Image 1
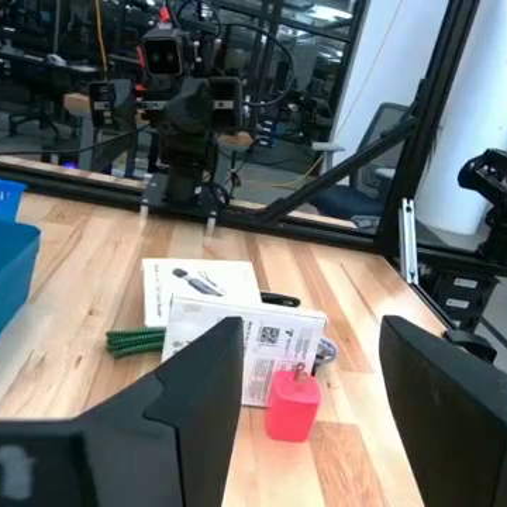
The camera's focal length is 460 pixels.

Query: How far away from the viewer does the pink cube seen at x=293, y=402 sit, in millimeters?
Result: approx. 319 mm
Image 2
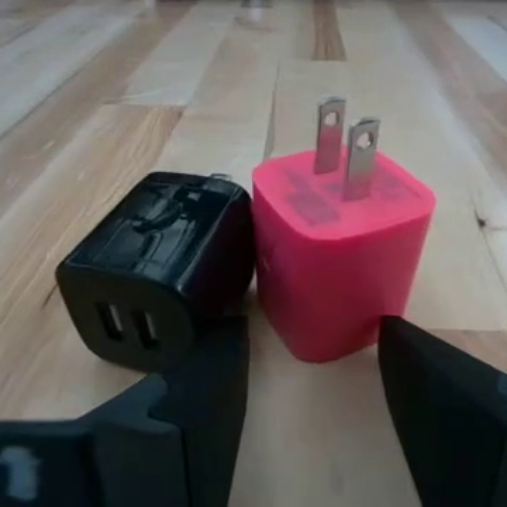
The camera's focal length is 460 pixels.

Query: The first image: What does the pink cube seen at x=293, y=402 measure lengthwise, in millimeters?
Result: approx. 56 mm
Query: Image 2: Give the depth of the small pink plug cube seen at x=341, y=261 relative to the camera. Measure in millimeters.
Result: approx. 89 mm
